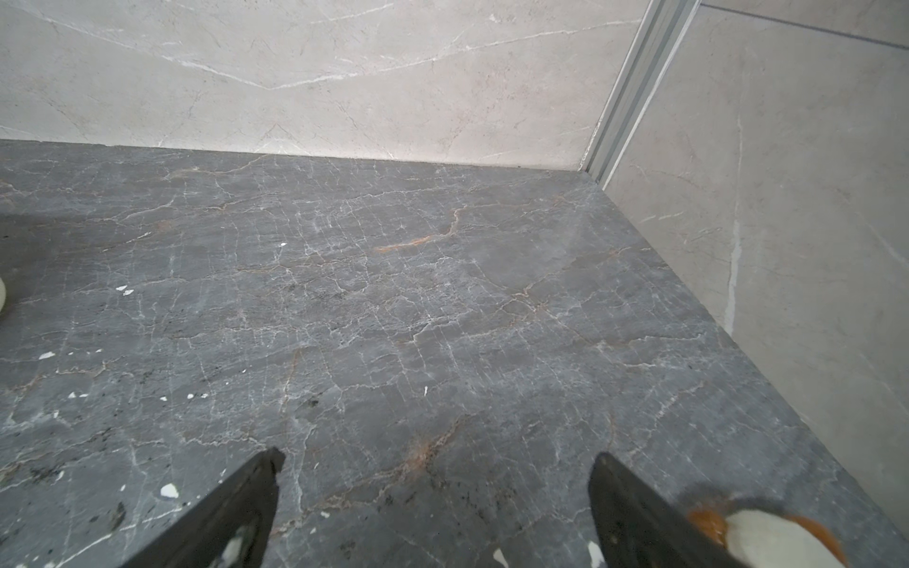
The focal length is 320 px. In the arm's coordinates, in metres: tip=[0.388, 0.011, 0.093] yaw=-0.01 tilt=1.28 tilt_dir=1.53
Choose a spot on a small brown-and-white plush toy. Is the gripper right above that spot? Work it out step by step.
Small brown-and-white plush toy: at (768, 538)
Where the gripper would land: (424, 535)
Gap right in the image: about 0.157 m
Gap up in the image: about -0.001 m
Image right, in the arm's axes = (cos(yaw), sin(yaw)) = (cos(-0.01), sin(-0.01)) = (1.000, -0.010)
Image up, in the arm's axes = (-sin(yaw), cos(yaw)) = (0.010, 1.000)
Move = gap right * image right + gap up * image up = 0.157 * (1.000, -0.010) + (-0.001) * (0.010, 1.000) = (0.157, -0.003) m
Goal = tip + move = (0.388, 0.011) + (0.157, -0.003) = (0.545, 0.008) m
Distance to move = sqrt(0.157^2 + (-0.003)^2) = 0.157 m
Lined up (within 0.02 m)? 0.157 >= 0.02, so no
